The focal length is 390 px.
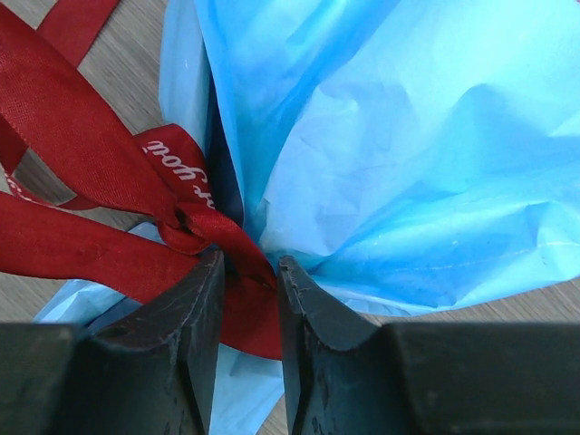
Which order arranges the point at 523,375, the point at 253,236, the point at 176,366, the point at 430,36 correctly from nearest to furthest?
the point at 523,375 < the point at 176,366 < the point at 430,36 < the point at 253,236

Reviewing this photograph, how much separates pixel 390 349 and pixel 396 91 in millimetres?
106

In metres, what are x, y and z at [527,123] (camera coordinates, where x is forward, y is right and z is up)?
(0.139, 0.080, 0.032)

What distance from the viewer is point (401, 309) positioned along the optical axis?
0.154m

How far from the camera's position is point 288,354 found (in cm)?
12.2

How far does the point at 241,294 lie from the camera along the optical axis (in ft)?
0.474

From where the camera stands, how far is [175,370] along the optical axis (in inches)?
2.99

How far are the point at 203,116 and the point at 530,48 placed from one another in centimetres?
10.8

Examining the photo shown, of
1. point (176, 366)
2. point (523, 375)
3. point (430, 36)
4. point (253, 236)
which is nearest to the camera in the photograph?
point (523, 375)

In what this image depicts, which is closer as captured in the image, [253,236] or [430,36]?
[430,36]

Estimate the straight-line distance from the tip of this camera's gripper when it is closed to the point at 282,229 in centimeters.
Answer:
1.8

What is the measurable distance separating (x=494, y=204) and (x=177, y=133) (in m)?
0.129

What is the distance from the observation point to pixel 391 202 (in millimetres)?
146

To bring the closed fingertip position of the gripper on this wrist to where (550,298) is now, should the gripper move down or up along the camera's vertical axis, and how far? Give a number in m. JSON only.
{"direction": "down", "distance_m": 0.031}

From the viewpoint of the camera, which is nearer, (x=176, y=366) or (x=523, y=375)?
(x=523, y=375)

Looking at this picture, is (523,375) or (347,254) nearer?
(523,375)

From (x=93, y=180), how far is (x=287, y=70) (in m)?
0.097

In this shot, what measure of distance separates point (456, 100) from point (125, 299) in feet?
0.437

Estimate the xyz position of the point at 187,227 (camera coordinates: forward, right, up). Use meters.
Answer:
(0.135, -0.036, -0.004)

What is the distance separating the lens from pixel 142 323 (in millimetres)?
78

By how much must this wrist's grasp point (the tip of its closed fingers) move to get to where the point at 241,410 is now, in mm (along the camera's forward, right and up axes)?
(11, -4, -63)

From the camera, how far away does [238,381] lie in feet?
0.499

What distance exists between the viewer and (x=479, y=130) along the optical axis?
0.137 m

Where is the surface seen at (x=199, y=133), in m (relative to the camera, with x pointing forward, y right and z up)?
(0.142, -0.034, 0.031)

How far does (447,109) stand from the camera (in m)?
0.131

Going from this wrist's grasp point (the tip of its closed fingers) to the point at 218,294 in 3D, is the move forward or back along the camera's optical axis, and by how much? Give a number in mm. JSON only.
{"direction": "back", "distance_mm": 20}
